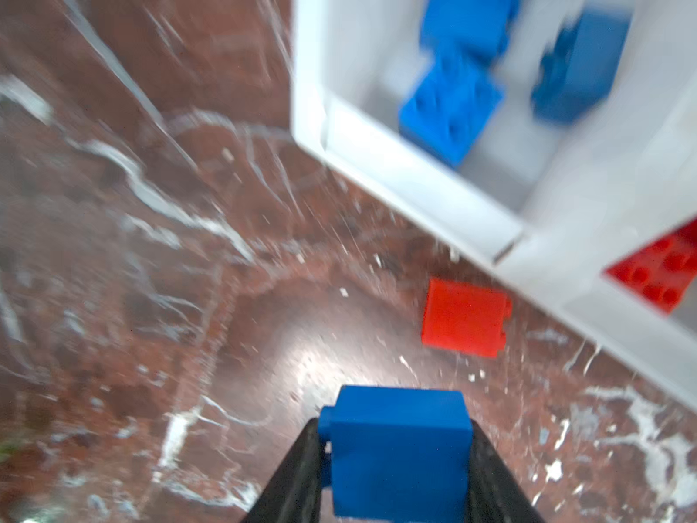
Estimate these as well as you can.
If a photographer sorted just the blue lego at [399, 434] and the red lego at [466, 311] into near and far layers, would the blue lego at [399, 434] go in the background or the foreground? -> The foreground
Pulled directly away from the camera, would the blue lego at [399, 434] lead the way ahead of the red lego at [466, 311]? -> No
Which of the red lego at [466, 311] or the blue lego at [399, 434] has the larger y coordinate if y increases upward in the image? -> The red lego
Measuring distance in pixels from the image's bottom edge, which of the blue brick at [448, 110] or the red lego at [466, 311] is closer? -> The red lego
